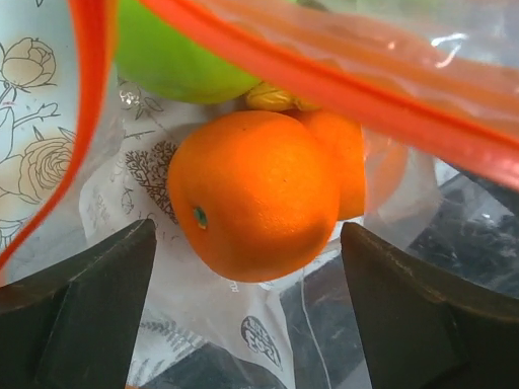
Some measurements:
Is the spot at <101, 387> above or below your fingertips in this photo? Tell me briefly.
The spot at <101, 387> appears below the fingertips in the photo.
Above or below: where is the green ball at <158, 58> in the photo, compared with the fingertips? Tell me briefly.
In the photo, the green ball at <158, 58> is above the fingertips.
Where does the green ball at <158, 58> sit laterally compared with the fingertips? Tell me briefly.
3.0 centimetres to the left, more or less.
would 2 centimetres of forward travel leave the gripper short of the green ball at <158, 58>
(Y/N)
Y
